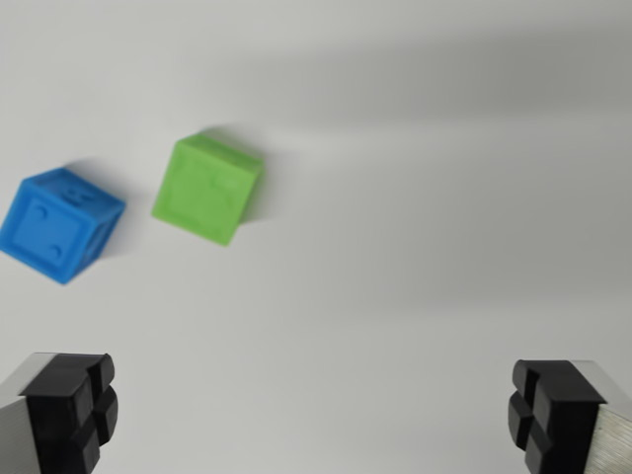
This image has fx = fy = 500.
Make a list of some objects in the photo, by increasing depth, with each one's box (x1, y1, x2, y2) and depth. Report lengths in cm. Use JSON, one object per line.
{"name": "green cube", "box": [152, 134, 263, 245], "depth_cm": 32.8}
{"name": "blue cube", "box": [0, 168, 125, 283], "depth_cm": 33.8}

